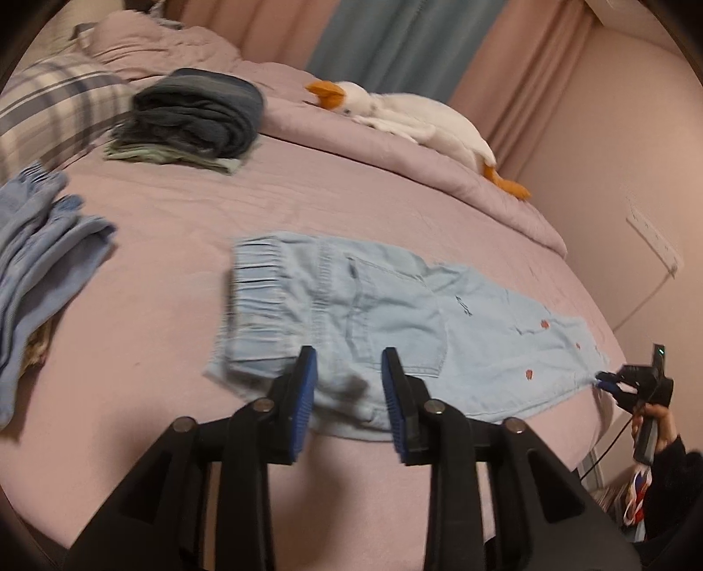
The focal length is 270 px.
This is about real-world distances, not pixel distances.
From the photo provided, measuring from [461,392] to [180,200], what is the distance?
34.9 centimetres

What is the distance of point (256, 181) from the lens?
339mm

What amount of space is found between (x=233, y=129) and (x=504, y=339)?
0.451 m

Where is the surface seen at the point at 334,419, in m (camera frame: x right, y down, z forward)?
(-0.012, 0.085, 0.157)

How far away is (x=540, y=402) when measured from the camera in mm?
239

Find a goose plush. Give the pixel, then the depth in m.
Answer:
[409,114], 0.706 m

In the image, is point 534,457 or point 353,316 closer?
point 534,457

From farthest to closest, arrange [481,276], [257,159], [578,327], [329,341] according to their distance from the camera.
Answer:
1. [578,327]
2. [257,159]
3. [481,276]
4. [329,341]

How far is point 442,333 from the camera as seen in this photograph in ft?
0.780

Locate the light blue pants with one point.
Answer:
(396,316)

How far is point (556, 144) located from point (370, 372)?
6.079 ft

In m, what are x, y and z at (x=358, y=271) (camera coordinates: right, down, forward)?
(0.004, -0.011, 0.205)

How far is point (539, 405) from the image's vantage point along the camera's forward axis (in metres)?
0.238

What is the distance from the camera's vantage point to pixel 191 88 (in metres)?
0.243

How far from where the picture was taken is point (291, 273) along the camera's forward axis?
0.174 meters

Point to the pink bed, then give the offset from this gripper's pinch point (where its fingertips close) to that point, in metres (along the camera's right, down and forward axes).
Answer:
(308, 207), offset (-0.058, -0.137, 0.208)

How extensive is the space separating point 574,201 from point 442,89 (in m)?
0.952

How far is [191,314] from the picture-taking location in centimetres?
16.9

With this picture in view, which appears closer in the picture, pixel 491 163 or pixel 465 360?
pixel 465 360

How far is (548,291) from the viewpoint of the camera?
51.4cm
